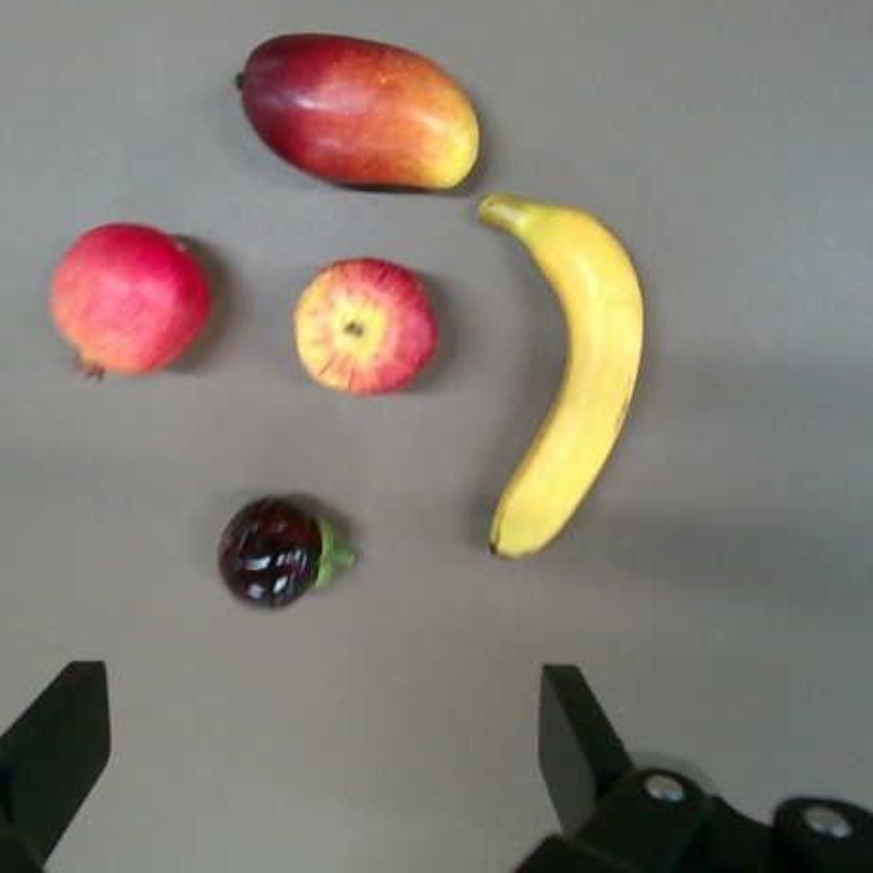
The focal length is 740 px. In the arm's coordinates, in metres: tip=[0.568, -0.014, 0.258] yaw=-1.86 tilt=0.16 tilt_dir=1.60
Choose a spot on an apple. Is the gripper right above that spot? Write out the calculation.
Apple: pixel (364, 326)
Where the gripper would land: (419, 471)
Gap right in the picture ≈ -0.019 m
Gap up in the picture ≈ 0.083 m
Picture right, in the arm's axes = (cos(yaw), sin(yaw)) = (cos(-1.86), sin(-1.86)) = (-0.285, -0.958)
Picture up, in the arm's axes = (-sin(yaw), cos(yaw)) = (0.958, -0.285)
Move = gap right · picture right + gap up · picture up = -0.019 · (-0.285, -0.958) + 0.083 · (0.958, -0.285) = (0.085, -0.005) m
Goal = tip + move = (0.568, -0.014) + (0.085, -0.005) = (0.653, -0.019) m
Length of the move = √(0.085² + (-0.005)²) = 0.085 m
Lined up (within 0.02 m)? 0.085 ≥ 0.02, so no
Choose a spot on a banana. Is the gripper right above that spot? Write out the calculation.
Banana: pixel (576, 370)
Where the gripper would land: (419, 471)
Gap right in the picture ≈ 0.082 m
Gap up in the picture ≈ 0.060 m
Picture right, in the arm's axes = (cos(yaw), sin(yaw)) = (cos(-1.86), sin(-1.86)) = (-0.285, -0.958)
Picture up, in the arm's axes = (-sin(yaw), cos(yaw)) = (0.958, -0.285)
Move = gap right · picture right + gap up · picture up = 0.082 · (-0.285, -0.958) + 0.060 · (0.958, -0.285) = (0.034, -0.096) m
Goal = tip + move = (0.568, -0.014) + (0.034, -0.096) = (0.602, -0.110) m
Length of the move = √(0.034² + (-0.096)²) = 0.102 m
Lined up (within 0.02 m)? 0.102 ≥ 0.02, so no
